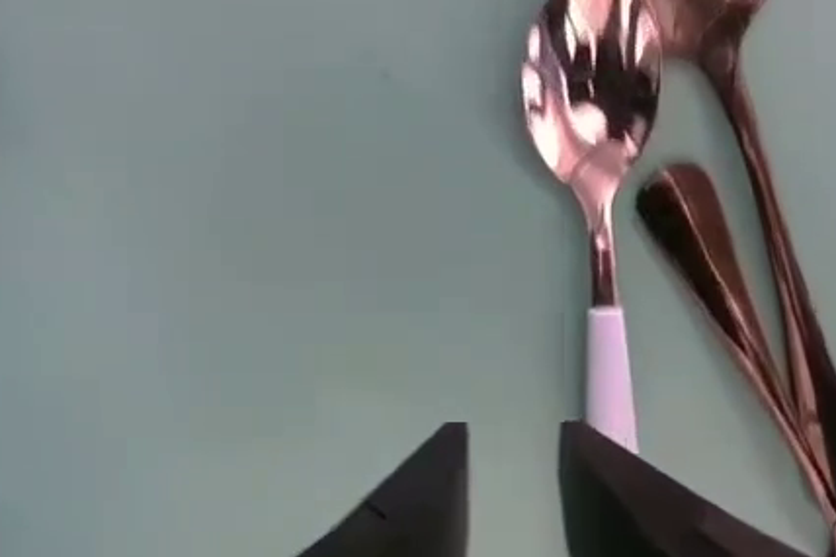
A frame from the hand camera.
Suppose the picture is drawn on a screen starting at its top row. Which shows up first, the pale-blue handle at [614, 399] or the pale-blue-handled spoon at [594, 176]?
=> the pale-blue-handled spoon
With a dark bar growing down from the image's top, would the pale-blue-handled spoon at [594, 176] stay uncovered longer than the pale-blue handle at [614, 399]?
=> no
